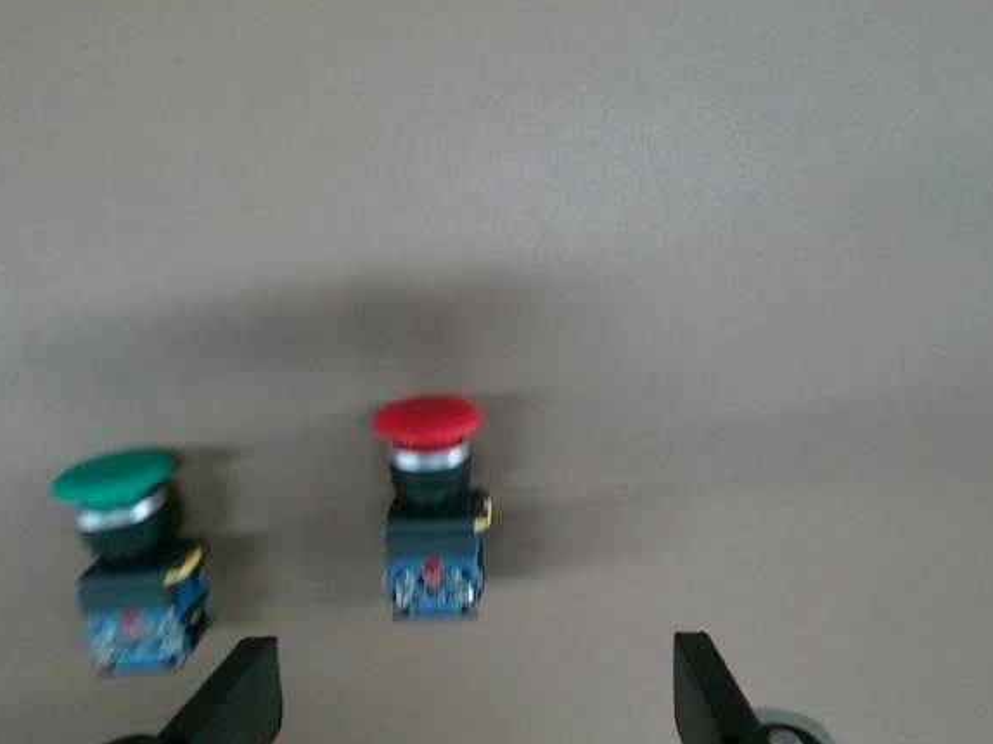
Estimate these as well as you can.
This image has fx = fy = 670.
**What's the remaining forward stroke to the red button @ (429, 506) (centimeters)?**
8.3

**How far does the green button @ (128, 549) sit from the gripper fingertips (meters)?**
0.154

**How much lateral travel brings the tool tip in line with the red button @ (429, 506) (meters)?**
left 0.022

